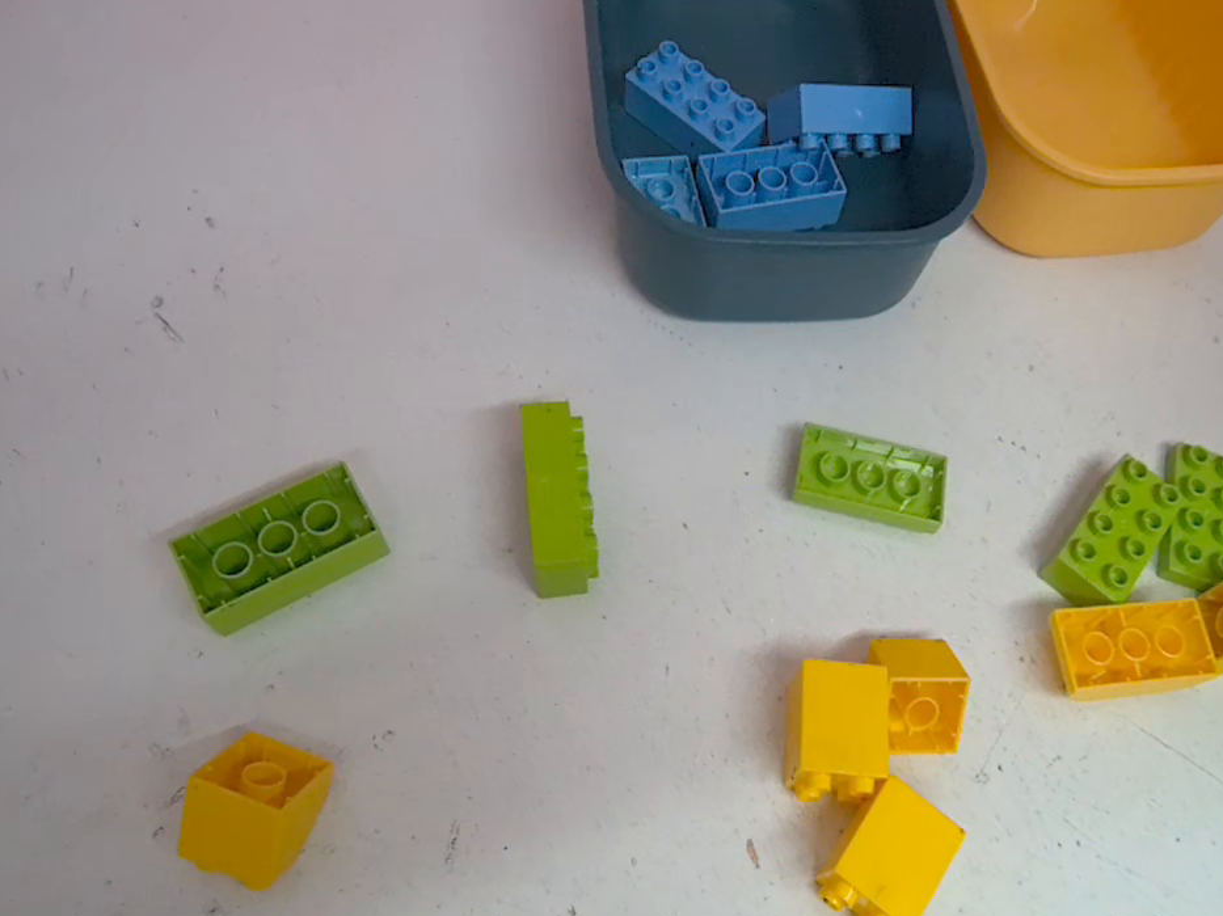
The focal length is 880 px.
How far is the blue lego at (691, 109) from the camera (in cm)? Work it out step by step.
Real size ≈ 6.4 cm
Edges: (633, 66), (742, 146)
Apparent size = √((742 − 633)² + (146 − 66)²) = 135 px
Depth = focal length × real size ÷ apparent size = 880 × 6.4 ÷ 135 = 41.7 cm
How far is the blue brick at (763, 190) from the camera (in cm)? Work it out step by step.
Real size ≈ 6.7 cm
Edges: (705, 200), (842, 179)
Apparent size = √((842 − 705)² + (200 − 179)²) = 139 px
Depth = focal length × real size ÷ apparent size = 880 × 6.7 ÷ 139 = 42.4 cm
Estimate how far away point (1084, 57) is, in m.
0.506
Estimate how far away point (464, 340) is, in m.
0.382
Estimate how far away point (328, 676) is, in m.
0.323
